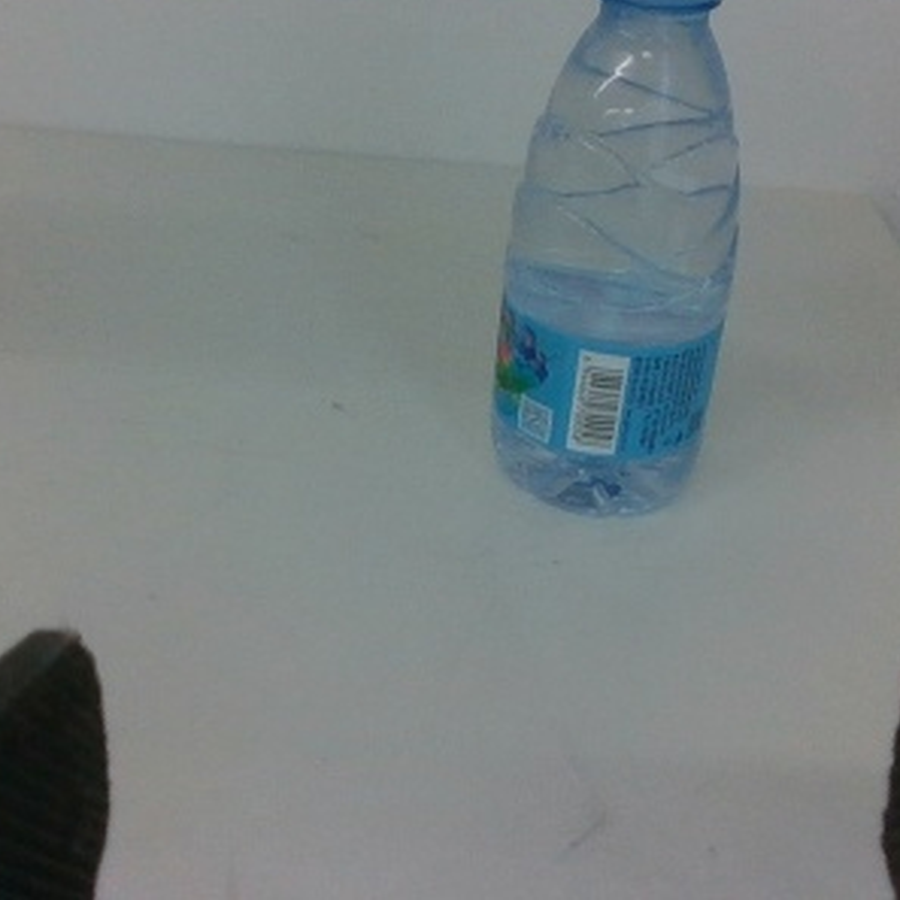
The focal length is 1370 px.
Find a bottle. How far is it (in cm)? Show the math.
Location: (628, 192)
Edge pixels: (513, 203), (735, 233)
Size in the image = sqrt((735 - 513)**2 + (233 - 203)**2) = 224 px
Physical size ~ 6.2 cm
Distance = focal length * physical size / size in the image = 1370 * 6.2 / 224 = 37.9 cm
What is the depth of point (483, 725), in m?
0.339
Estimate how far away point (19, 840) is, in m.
0.097
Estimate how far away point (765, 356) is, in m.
0.510
